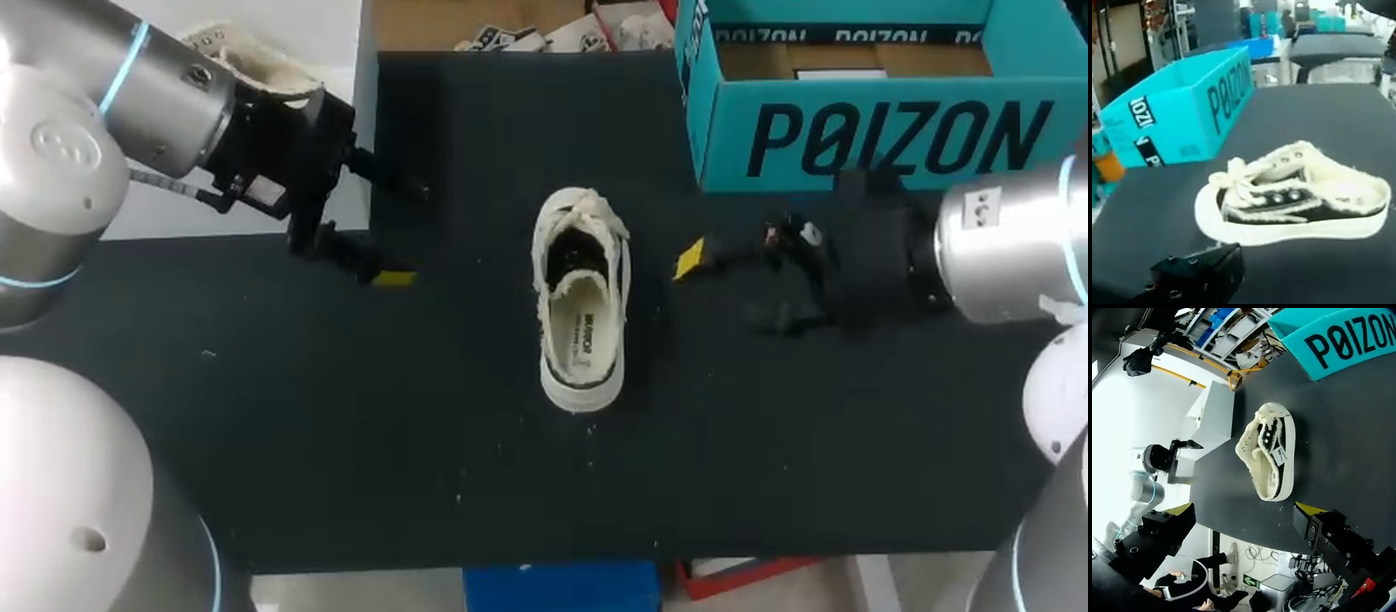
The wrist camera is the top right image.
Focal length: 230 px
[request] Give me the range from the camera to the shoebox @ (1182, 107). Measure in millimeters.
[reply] 411 millimeters.
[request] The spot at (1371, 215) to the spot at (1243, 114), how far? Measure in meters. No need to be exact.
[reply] 0.46 meters.
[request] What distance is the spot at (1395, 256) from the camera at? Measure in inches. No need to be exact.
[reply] 8 inches.
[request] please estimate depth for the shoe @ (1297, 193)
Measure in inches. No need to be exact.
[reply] 9 inches.
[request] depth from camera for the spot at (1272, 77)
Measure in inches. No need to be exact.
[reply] 57 inches.
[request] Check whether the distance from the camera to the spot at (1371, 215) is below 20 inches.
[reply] Yes.
